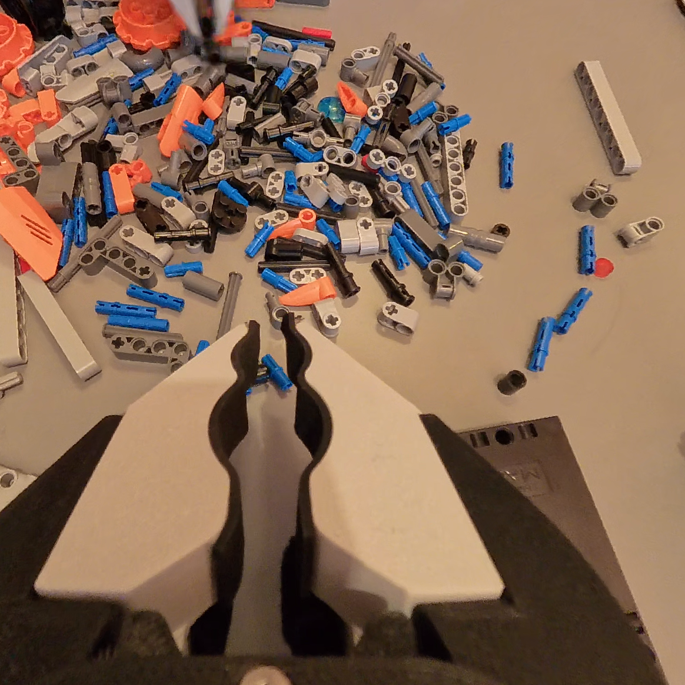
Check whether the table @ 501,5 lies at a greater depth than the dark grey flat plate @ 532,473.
yep

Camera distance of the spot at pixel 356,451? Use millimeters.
86 millimeters

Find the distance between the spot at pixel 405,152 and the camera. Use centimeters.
23.0 centimeters

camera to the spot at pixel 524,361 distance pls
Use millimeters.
202 millimeters

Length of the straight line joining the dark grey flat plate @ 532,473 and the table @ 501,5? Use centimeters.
27.3 centimeters

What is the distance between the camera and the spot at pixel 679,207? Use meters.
0.248 meters

